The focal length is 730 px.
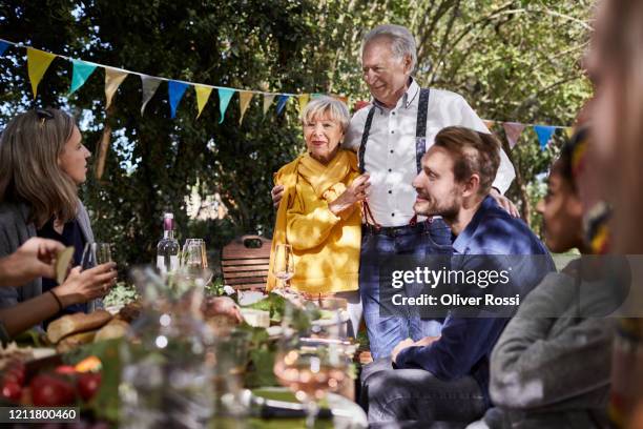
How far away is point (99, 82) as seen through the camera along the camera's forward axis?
7.39m

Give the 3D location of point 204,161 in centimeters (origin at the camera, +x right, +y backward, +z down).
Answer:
(-134, -832, -61)

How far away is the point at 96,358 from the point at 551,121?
47.1 feet

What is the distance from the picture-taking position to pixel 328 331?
1502 millimetres

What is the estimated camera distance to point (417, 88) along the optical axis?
12.1 feet

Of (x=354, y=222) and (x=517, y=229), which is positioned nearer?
(x=517, y=229)

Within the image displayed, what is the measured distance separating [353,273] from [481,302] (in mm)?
1455

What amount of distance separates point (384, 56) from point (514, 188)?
13.3 metres

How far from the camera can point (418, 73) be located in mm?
12711

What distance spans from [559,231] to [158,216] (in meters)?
6.83

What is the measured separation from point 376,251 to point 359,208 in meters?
0.23

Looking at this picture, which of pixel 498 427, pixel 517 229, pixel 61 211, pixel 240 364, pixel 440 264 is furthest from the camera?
pixel 440 264

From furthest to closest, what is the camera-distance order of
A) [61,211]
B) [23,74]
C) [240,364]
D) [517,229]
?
[23,74] > [61,211] > [517,229] > [240,364]

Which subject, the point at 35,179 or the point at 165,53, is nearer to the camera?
the point at 35,179

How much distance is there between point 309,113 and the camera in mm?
3504

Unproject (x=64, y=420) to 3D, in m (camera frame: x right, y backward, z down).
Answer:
(-0.40, -1.14, 0.32)

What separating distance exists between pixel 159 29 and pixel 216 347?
23.1ft

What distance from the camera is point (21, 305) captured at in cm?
188

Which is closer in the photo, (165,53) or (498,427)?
(498,427)

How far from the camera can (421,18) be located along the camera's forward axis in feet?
38.6

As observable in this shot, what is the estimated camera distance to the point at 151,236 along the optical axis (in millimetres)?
7965

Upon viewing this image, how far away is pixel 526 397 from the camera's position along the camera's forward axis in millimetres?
1509

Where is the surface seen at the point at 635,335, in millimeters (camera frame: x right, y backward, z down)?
(347, -804, 134)
